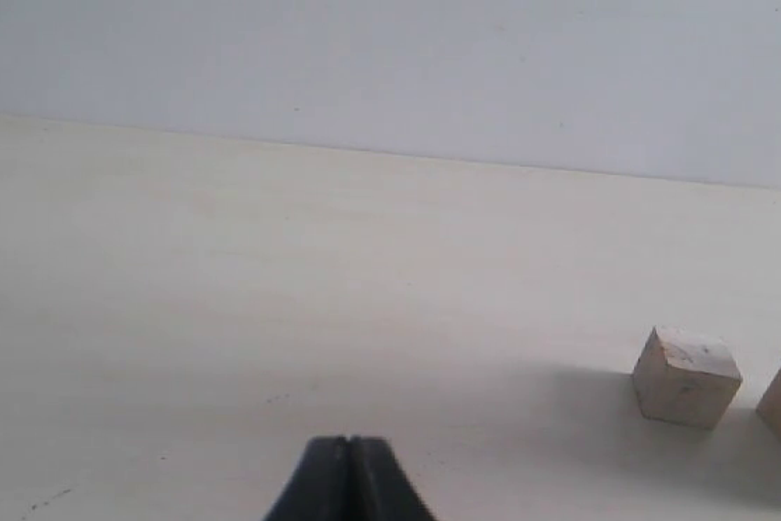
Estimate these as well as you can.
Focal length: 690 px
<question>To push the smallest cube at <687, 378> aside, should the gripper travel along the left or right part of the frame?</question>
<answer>right</answer>
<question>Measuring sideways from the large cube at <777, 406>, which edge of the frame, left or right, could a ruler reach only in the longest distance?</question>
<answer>left</answer>
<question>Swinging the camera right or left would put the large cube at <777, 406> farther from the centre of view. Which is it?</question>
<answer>left</answer>
